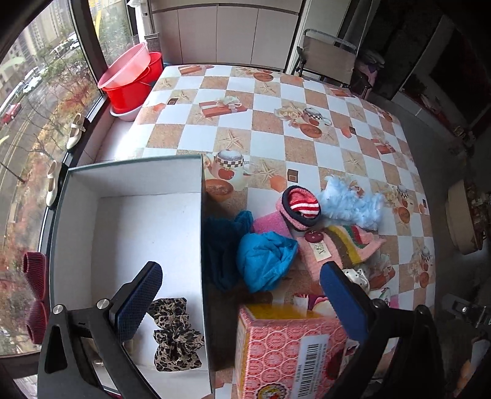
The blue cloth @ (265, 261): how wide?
0.063 metres
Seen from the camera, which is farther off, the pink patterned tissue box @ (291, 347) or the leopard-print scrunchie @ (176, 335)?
the leopard-print scrunchie
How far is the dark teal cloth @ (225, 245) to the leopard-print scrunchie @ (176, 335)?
0.122 metres
